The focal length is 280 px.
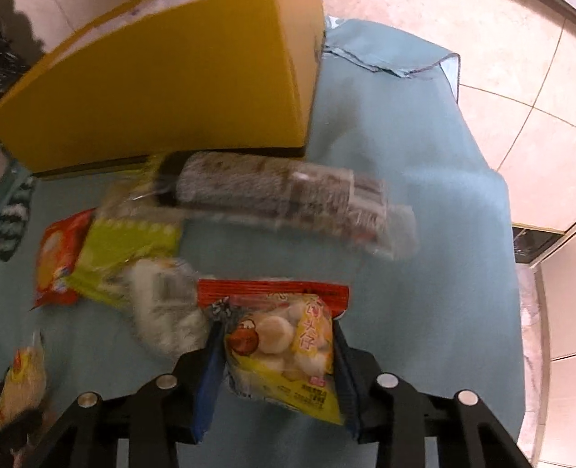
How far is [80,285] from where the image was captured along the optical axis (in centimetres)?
14.2

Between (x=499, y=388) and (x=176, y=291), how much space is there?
6.72 inches

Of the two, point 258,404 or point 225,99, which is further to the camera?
point 225,99

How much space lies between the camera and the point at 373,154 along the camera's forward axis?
0.177 m

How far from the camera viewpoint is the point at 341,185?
0.137 metres

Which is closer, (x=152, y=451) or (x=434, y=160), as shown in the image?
(x=152, y=451)

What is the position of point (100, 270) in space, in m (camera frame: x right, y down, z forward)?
(-0.117, 0.021, 0.145)

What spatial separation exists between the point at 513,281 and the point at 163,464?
183 mm

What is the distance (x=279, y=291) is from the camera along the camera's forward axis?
12.0cm

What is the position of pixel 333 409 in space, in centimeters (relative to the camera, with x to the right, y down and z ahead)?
(1.7, 6.2, 8.4)

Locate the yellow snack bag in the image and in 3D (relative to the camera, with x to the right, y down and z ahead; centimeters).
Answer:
(281,348), at (-0.2, 4.2, 9.7)

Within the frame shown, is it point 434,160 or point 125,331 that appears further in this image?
point 434,160

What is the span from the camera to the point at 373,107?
0.671ft

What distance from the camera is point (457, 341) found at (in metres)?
0.113

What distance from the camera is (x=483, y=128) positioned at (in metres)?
0.411

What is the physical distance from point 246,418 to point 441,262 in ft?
0.425

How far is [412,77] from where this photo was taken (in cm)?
22.5

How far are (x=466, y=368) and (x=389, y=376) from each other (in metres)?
0.068
